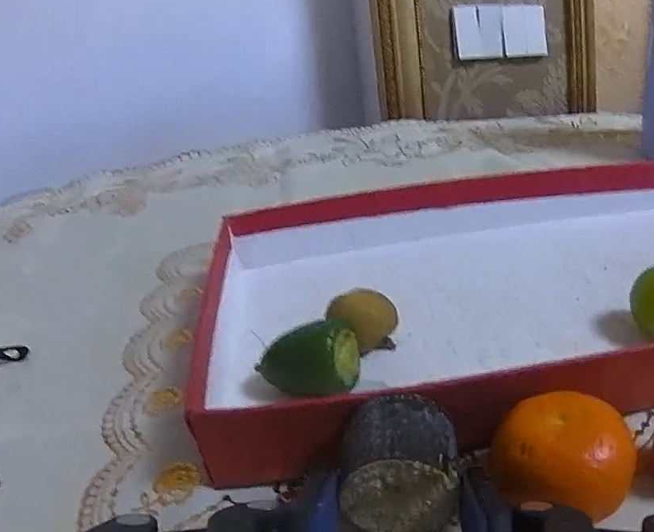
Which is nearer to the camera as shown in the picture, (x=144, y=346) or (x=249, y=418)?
(x=249, y=418)

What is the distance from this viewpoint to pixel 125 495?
0.194 meters

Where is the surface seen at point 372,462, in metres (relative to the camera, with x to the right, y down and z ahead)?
(0.011, 0.048, 0.142)

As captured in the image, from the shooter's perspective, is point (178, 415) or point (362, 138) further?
point (362, 138)

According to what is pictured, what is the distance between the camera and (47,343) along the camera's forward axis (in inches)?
12.19

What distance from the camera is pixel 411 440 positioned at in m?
0.147

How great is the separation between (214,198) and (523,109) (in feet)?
2.184

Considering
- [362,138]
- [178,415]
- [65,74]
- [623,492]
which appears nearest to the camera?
[623,492]

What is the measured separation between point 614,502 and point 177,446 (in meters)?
0.156

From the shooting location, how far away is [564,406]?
15.8cm

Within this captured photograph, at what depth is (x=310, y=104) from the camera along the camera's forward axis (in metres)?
0.965

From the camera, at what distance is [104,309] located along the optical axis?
33.7cm

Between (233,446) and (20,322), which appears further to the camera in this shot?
(20,322)

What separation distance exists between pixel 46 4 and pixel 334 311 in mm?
843

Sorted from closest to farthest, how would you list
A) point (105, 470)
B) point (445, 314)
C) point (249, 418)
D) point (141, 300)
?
point (249, 418), point (105, 470), point (445, 314), point (141, 300)

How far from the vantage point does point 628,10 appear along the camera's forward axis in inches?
38.56

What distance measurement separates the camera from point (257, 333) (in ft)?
0.920

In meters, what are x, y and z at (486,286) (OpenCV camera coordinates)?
(0.079, 0.010, 0.289)

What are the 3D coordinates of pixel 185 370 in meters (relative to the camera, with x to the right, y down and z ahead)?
(-0.065, 0.046, 0.265)

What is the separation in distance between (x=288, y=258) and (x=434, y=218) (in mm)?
89

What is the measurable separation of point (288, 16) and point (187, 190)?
50.3 centimetres

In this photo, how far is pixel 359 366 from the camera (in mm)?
242

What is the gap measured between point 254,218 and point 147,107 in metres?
0.652
